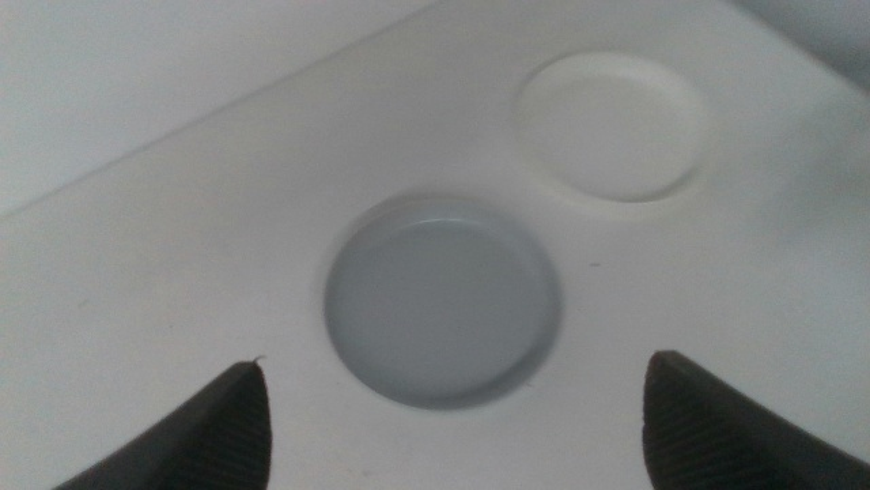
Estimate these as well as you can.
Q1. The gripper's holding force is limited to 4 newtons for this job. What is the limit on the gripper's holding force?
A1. 4 newtons

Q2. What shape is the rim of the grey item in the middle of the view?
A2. Its rim is round.

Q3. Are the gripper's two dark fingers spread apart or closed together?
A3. The gripper's fingers are spread apart.

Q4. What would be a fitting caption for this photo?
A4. Two shallow dishes, one grey and one white, rest on a pale surface in front of a gripper.

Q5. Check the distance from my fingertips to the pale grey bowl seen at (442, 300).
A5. 15.0 inches

